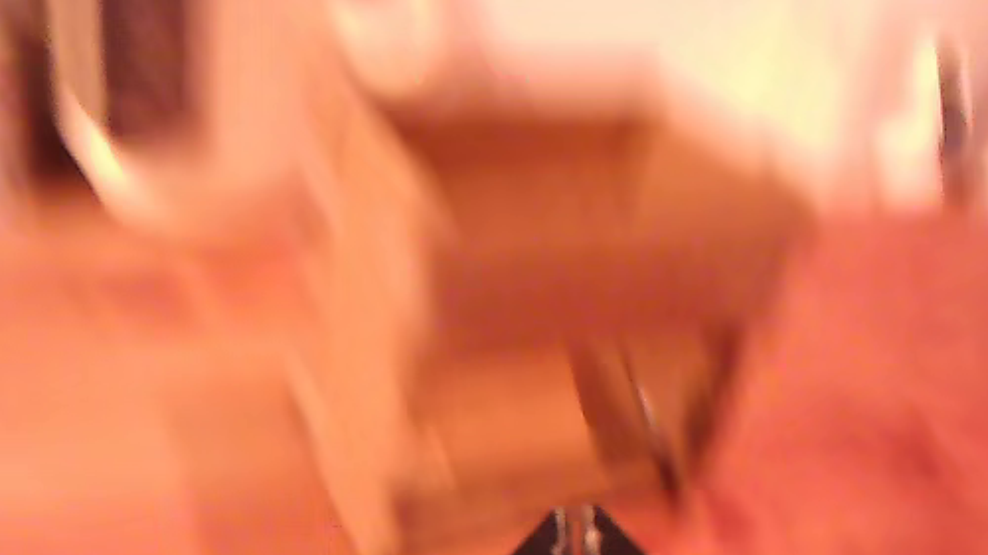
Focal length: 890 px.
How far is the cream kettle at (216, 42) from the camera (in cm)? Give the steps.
Physical span ≈ 21.2 cm
Edge pixels: (50, 48), (443, 35)
Span in pixels = sqrt((443 - 50)^2 + (48 - 35)^2) = 393 px
Distance from the camera = focal length * physical span / span in pixels = 890 * 21.2 / 393 = 48.0 cm
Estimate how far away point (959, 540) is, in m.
0.441
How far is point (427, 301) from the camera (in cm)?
28.0
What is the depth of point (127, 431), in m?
0.404
